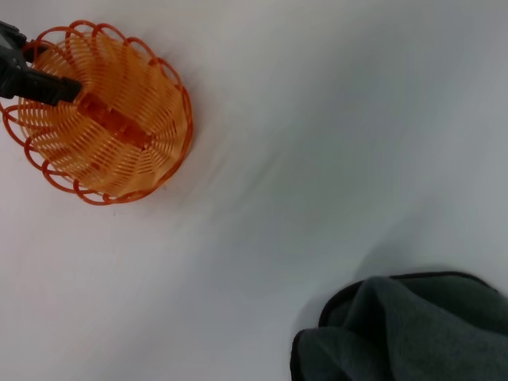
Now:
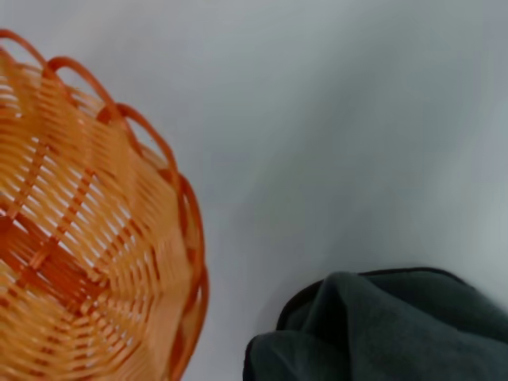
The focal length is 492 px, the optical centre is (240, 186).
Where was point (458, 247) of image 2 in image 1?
[483, 253]
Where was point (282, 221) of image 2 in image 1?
[324, 228]
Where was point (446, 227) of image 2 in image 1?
[473, 235]
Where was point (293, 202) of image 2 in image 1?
[333, 212]
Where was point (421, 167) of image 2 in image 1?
[450, 181]
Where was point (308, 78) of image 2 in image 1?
[347, 100]
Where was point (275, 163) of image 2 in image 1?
[317, 176]
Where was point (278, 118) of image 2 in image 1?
[320, 136]
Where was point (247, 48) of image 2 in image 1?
[292, 73]
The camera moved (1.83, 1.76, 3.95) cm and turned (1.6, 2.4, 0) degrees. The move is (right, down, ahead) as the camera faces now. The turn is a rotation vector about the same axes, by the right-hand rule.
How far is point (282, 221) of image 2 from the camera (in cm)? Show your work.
Match in image 1: (324, 228)
Lens distortion: small
With the camera's turn undone = (324, 228) rotated by (-1.6, -2.4, 0) degrees = (303, 242)
Shift in x = 303 - 282 = 21 px
Pixels from centre = 303 - 240 = 63 px
Depth = (focal length * move right - pixels from centre * move ahead) / shift = (492 * 1.83 - 63 * 3.95) / 21 = (900.36 - 248.85) / 21 = 651.51 / 21 = 31.0 cm
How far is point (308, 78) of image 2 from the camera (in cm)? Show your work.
Match in image 1: (347, 100)
Lens distortion: small
With the camera's turn undone = (347, 100) rotated by (-1.6, -2.4, 0) degrees = (325, 115)
Shift in y = 115 - 78 = 37 px
Pixels from centre = 115 - 186 = -71 px
Depth = (focal length * move down - pixels from centre * move ahead) / shift = (492 * 1.76 - (-71) * 3.95) / 37 = (865.92 - (-280.45)) / 37 = 1146.37 / 37 = 31.0 cm
